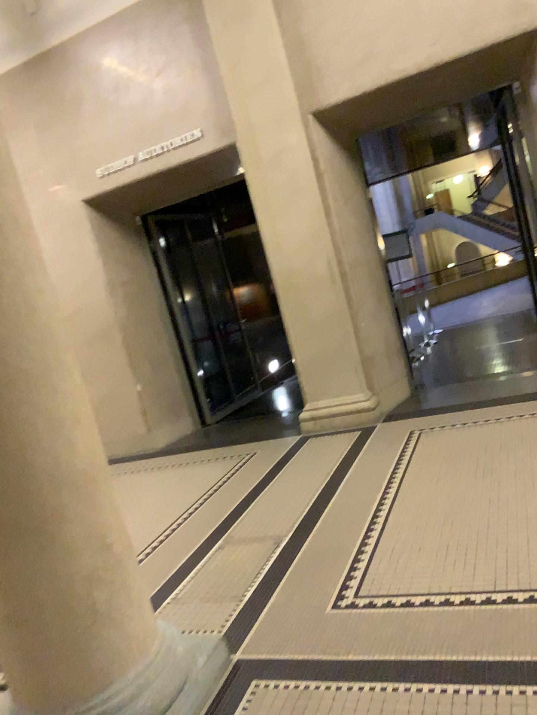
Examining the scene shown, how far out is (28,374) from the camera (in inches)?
74.3

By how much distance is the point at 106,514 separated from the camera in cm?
206

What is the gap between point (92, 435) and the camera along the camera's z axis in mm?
2064

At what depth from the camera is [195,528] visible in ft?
12.5

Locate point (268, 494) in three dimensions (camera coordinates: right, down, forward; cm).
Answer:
(1, 99, 408)

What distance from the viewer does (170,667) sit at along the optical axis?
2086 mm

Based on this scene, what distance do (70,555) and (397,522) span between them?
1.83m

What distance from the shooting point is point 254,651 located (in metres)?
2.37

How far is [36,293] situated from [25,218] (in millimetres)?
248

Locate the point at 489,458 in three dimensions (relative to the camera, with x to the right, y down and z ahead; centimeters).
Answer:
(137, 67, 369)

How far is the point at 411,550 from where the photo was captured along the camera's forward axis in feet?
9.30

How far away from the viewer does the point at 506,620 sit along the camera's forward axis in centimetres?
217

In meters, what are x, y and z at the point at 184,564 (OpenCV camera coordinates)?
(-0.46, 1.19, 3.30)

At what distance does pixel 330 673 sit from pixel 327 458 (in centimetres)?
243

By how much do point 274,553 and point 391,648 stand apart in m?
1.09

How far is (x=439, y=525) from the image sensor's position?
301 cm

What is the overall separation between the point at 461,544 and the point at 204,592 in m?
1.26

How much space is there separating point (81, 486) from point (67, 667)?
0.59 meters
